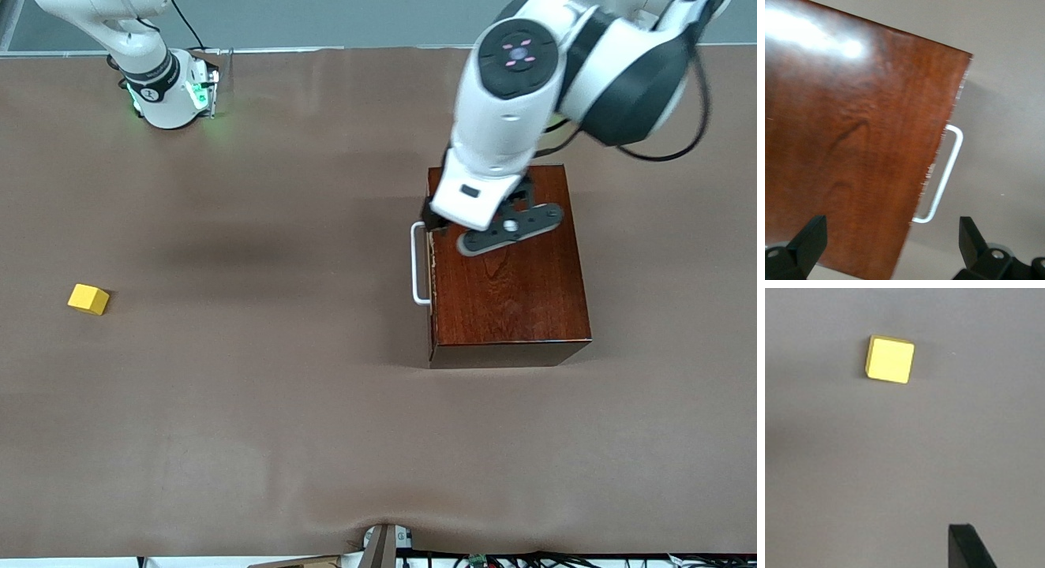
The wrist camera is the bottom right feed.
Quick check: width of the block at [889, 360]? 0.056 m.
What distance is the block at [889, 360] from the camera at? 0.592 m.
